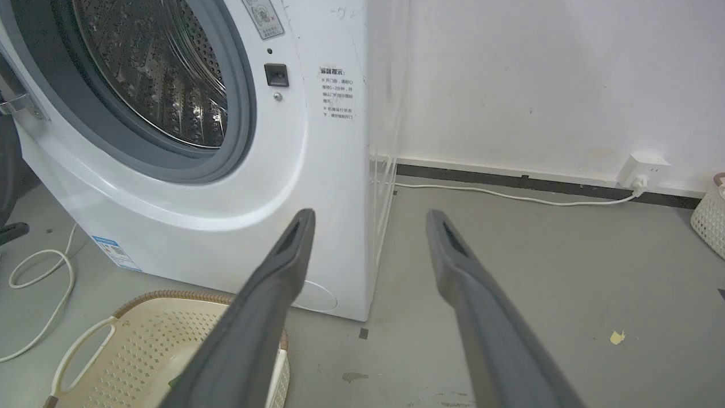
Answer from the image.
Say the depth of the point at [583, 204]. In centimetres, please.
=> 82.5
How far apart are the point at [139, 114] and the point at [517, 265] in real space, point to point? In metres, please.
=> 0.855
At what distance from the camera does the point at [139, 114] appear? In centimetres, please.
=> 47.5
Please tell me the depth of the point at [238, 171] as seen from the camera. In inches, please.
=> 15.1
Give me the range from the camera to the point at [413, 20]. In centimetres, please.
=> 65.6
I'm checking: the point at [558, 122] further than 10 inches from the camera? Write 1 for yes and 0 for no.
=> 1
